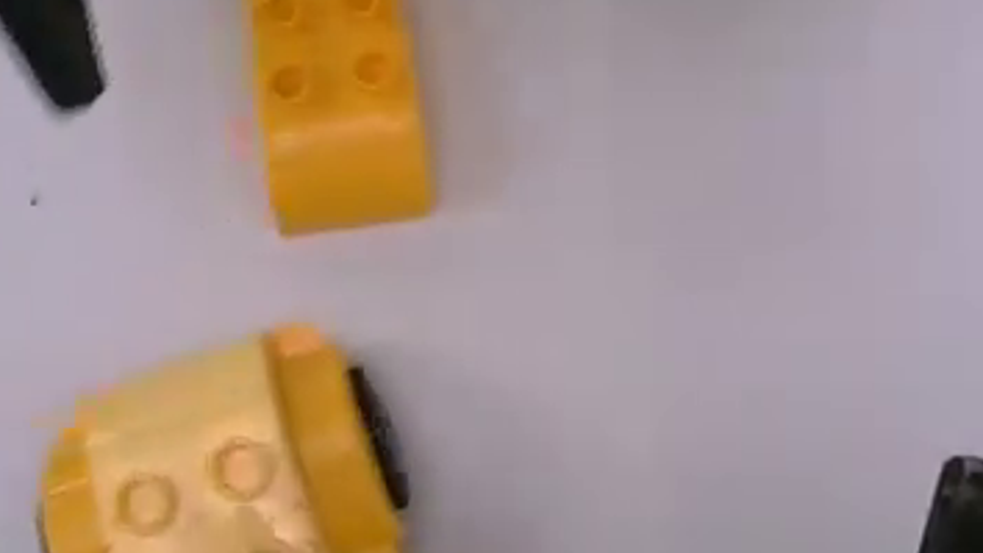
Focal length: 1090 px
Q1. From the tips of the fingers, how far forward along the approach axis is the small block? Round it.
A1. around 0.12 m

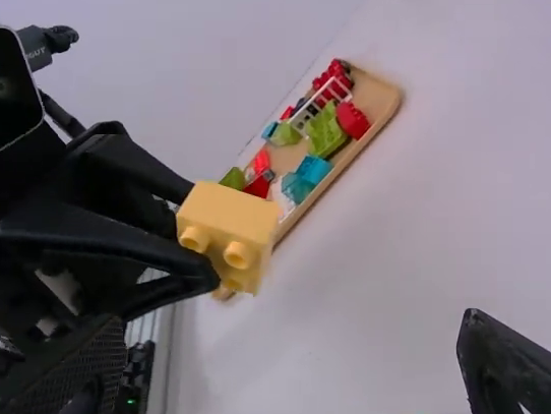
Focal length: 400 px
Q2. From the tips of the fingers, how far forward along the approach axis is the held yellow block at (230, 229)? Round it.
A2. around 0.04 m

